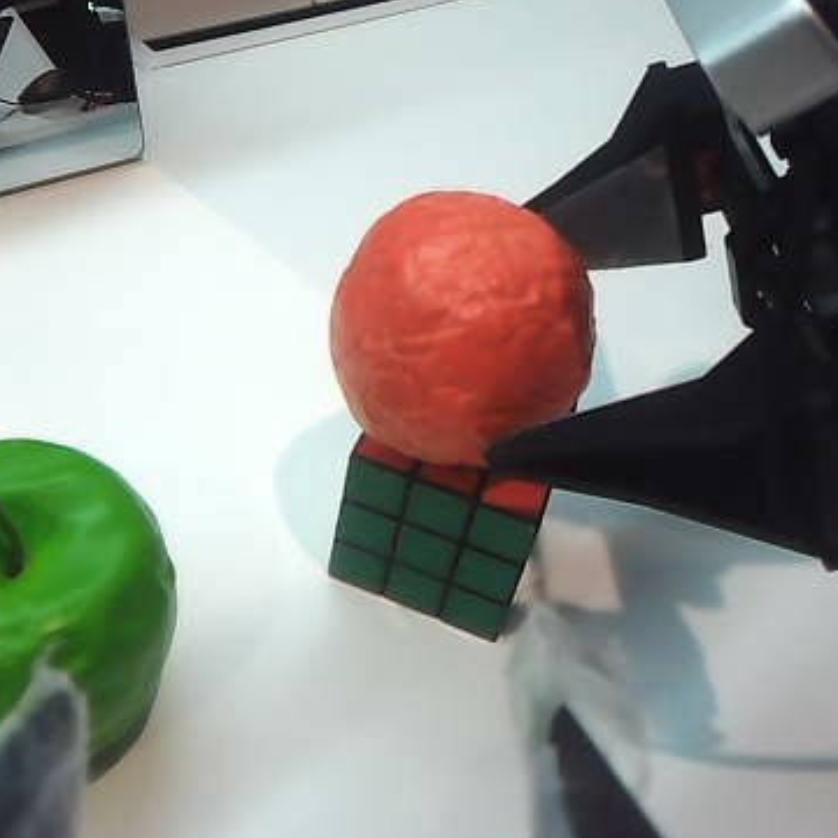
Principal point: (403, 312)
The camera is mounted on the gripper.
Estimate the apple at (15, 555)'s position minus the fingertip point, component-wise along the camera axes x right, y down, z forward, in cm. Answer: -8.3, 2.0, 15.6
